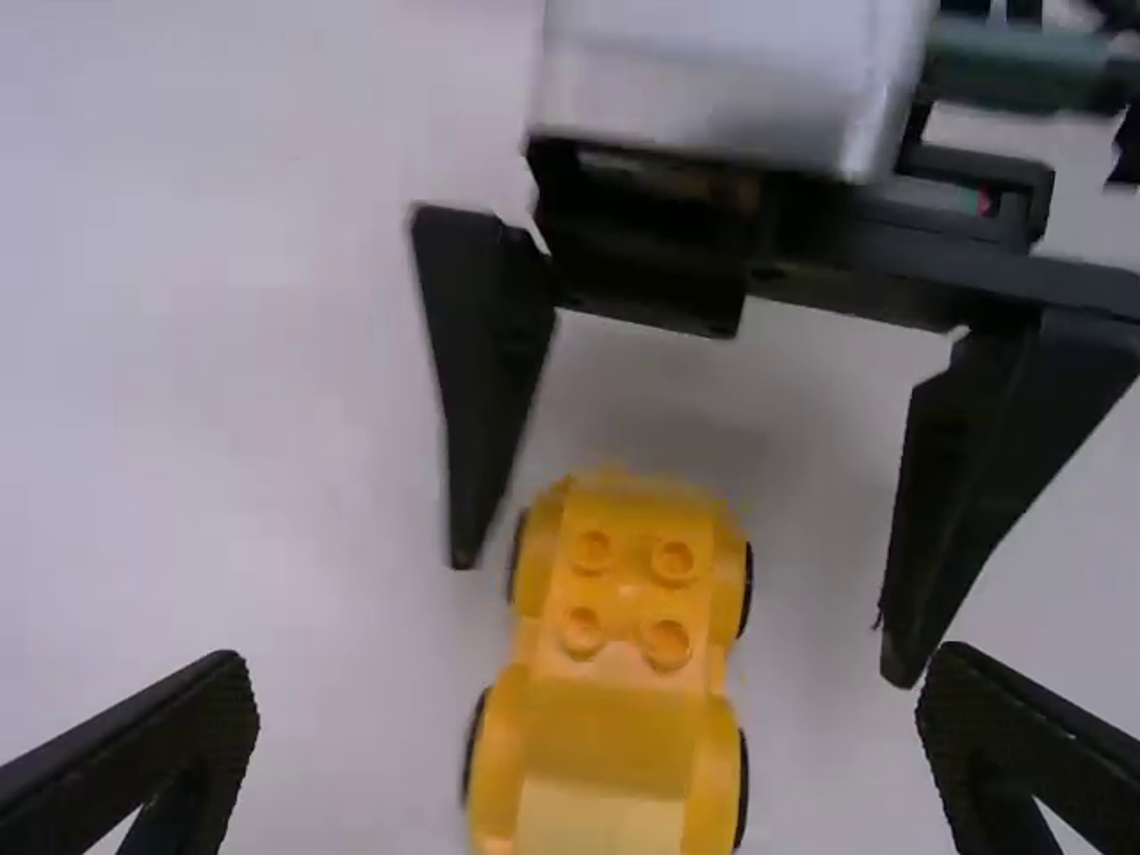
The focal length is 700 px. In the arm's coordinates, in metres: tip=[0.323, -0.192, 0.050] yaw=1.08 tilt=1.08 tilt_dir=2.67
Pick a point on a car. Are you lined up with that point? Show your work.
Car: pixel (610, 715)
Where the gripper would land, going straight down: (598, 756)
Gap right in the image: about 0.003 m
Gap up in the image: about 0.006 m
Image right, in the arm's axes = (cos(yaw), sin(yaw)) = (cos(1.08), sin(1.08)) = (0.471, 0.882)
Image up, in the arm's axes = (-sin(yaw), cos(yaw)) = (-0.882, 0.471)
Move = gap right * image right + gap up * image up = 0.003 * (0.471, 0.882) + 0.006 * (-0.882, 0.471) = (-0.004, 0.005) m
New position = tip + move = (0.323, -0.192) + (-0.004, 0.005) = (0.319, -0.187) m
Length of the move = sqrt((-0.004)^2 + 0.005^2) = 0.006 m
Lined up (within 0.02 m)? 0.006 < 0.02, so yes
